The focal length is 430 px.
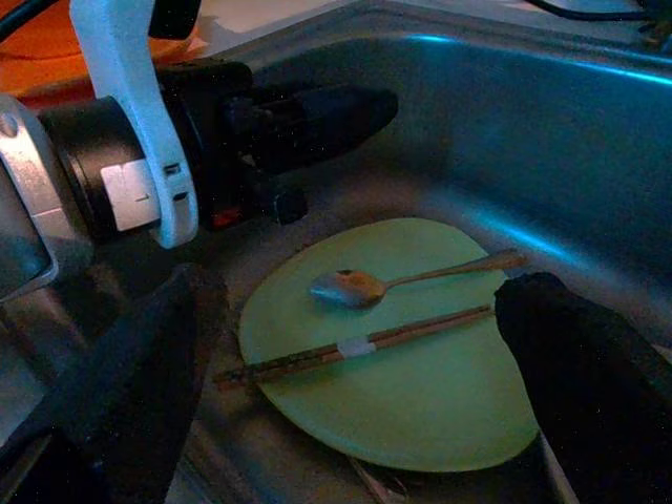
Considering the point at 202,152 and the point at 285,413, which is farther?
the point at 285,413

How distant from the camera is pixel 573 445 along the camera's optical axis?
0.248 ft

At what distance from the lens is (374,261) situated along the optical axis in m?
0.363

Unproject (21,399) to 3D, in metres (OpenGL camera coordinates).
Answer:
(-0.095, -0.046, -0.127)

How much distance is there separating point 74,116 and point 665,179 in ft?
1.168

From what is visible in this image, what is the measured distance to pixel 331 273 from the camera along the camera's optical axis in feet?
1.145

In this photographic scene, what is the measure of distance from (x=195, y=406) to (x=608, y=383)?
2.94 inches

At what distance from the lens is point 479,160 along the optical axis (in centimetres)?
38.1

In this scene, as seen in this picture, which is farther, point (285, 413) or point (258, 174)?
point (285, 413)

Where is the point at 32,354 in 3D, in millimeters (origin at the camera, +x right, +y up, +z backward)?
(-102, -36, -141)

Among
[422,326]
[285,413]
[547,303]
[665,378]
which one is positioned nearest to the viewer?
[665,378]

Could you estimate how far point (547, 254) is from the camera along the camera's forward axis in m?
0.365

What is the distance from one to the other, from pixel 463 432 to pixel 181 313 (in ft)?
0.778

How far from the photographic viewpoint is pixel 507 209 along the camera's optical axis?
1.260 feet

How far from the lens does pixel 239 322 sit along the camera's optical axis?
0.322m

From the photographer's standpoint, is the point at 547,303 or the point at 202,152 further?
the point at 202,152

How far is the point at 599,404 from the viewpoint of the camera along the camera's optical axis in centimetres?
6.9

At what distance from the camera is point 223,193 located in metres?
0.149

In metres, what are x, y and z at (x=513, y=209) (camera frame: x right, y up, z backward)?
(0.163, 0.034, -0.381)

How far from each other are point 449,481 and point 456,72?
1.007 ft

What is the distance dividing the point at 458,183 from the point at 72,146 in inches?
13.51

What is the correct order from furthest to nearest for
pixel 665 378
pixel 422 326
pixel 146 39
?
pixel 422 326, pixel 146 39, pixel 665 378

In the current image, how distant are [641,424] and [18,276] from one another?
0.484 feet
